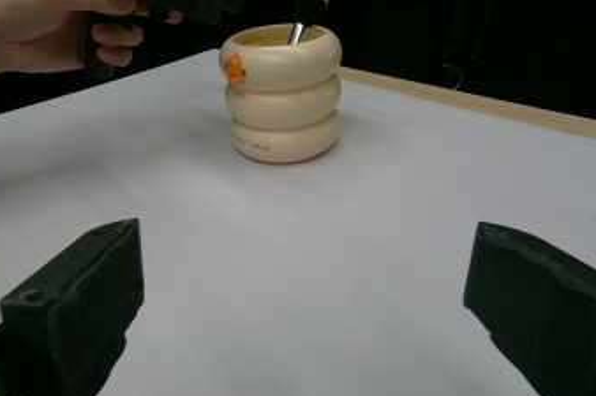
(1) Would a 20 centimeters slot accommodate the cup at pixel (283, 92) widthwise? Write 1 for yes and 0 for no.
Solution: 1
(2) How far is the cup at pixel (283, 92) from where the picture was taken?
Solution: Around 30.0 centimeters
